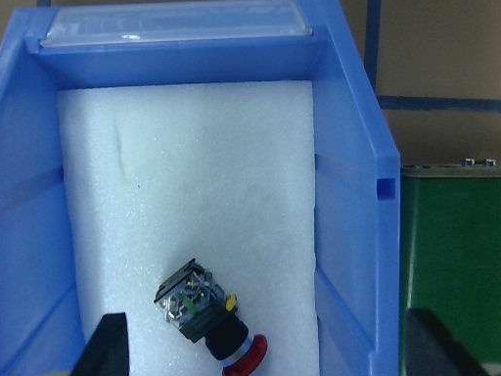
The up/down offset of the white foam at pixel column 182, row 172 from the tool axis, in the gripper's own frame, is 3.1 centimetres up.
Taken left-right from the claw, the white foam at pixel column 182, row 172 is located 4.5 centimetres to the left.
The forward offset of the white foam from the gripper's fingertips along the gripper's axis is 15.4 centimetres.
